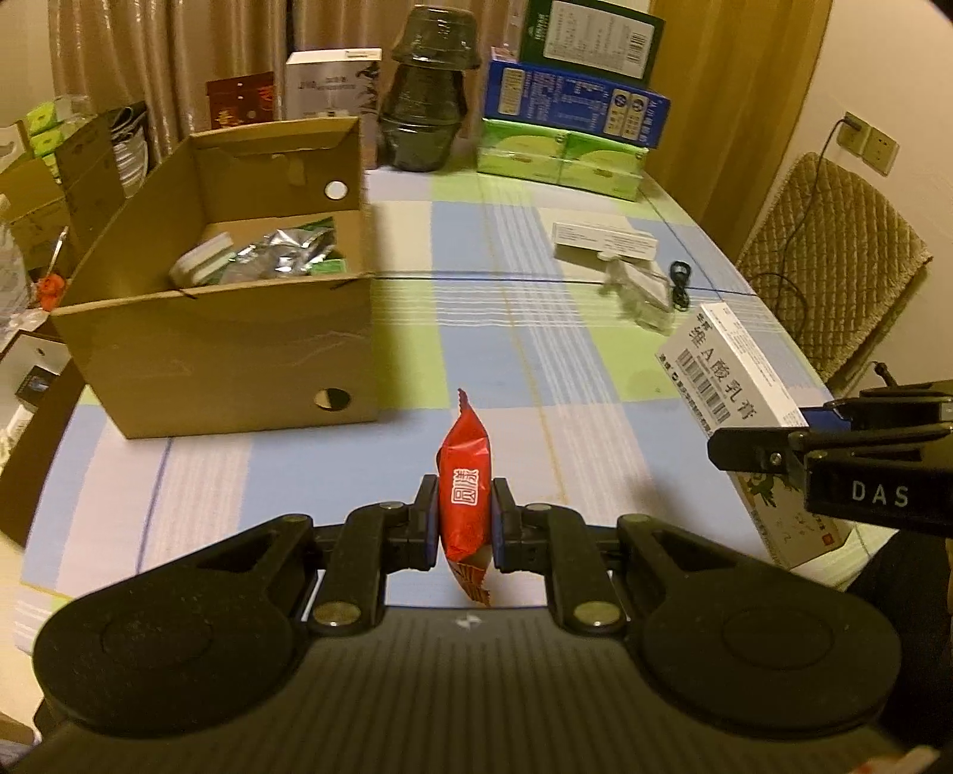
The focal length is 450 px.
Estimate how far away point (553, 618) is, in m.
0.06
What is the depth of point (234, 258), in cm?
37.2
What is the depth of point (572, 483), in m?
0.31
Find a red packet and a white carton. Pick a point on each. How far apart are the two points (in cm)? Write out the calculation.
Red packet: at (464, 452), depth ≈ 12.8 cm
White carton: at (329, 81), depth ≈ 50.7 cm
Difference across the image ≈ 48.4 cm
Depth difference = 50.7 - 12.8 = 37.9 cm
Total distance = sqrt(difference across the image^2 + depth difference^2) = sqrt(48.4^2 + 37.9^2) = 61.5 cm
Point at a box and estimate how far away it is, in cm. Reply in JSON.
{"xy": [279, 353], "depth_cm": 25.5}
